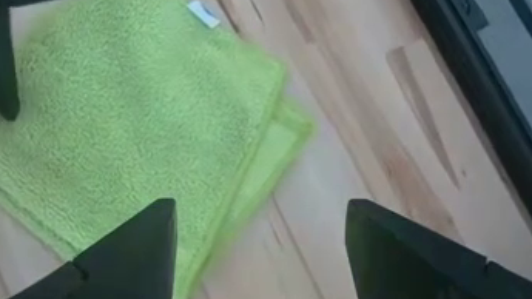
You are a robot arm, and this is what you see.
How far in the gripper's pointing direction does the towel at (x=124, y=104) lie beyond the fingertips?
roughly 17.4 centimetres
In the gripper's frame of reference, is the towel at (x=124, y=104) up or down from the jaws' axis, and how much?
3.0 centimetres down
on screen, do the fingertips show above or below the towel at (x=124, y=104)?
below
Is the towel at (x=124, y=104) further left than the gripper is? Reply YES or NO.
YES
